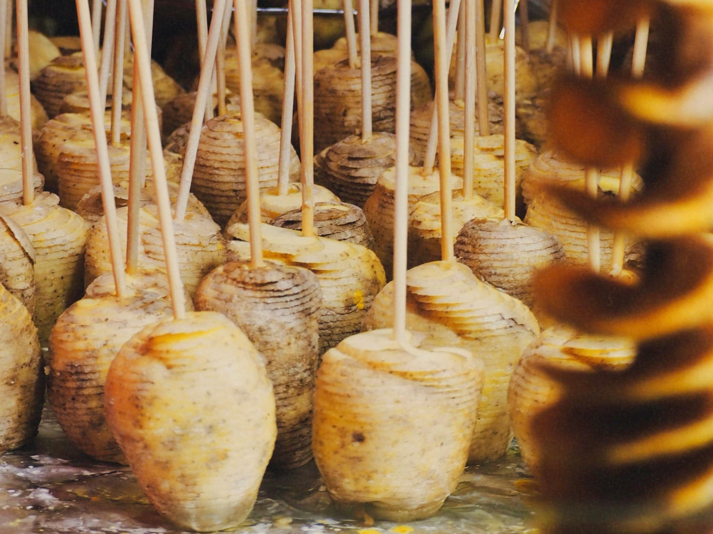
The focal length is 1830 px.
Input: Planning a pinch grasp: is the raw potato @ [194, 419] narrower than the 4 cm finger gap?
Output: No.
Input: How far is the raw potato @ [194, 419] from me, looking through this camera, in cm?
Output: Its depth is about 70.7 cm.
